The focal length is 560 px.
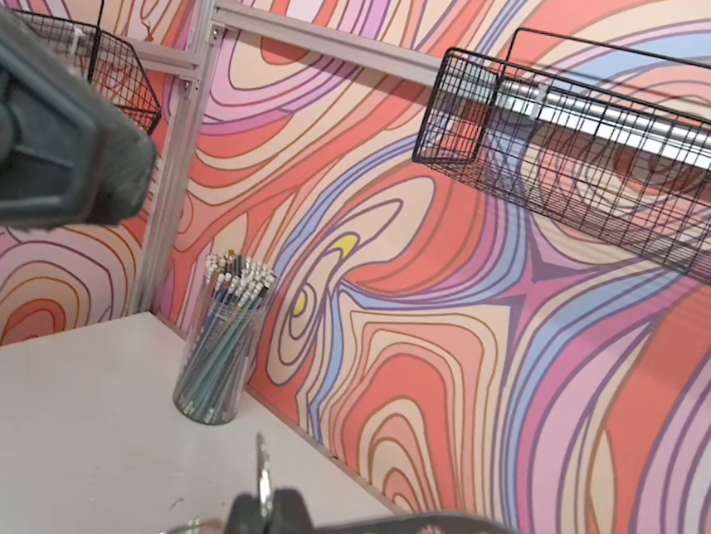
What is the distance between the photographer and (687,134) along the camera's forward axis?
20.16 inches

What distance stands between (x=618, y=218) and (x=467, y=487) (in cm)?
31.9

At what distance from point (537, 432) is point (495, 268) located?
163 millimetres

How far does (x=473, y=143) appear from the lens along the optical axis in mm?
642

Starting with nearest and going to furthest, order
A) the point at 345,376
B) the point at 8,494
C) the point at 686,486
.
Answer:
the point at 8,494
the point at 686,486
the point at 345,376

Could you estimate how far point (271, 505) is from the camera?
0.093 meters

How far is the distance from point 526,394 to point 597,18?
0.366 metres

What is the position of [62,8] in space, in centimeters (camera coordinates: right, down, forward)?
(-35.0, -28.9, 59.2)

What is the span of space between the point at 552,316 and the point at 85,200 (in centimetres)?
60.3

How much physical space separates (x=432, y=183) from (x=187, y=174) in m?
0.396

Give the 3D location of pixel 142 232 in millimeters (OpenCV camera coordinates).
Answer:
(-346, -52, 851)

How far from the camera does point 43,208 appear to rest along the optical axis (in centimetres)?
7.8

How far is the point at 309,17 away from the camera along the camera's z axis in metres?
0.726

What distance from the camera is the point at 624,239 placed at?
59.1 cm

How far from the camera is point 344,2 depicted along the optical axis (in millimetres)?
702

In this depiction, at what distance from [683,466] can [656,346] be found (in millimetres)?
101

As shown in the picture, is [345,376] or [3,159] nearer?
[3,159]

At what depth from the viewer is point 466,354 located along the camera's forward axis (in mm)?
675

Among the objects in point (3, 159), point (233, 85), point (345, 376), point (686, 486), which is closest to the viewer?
point (3, 159)

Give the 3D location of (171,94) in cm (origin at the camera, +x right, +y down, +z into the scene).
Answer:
(-27.8, -24.2, 78.0)

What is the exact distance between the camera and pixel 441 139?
651mm

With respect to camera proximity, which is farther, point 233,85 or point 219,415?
point 233,85

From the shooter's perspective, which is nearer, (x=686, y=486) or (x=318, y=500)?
(x=686, y=486)
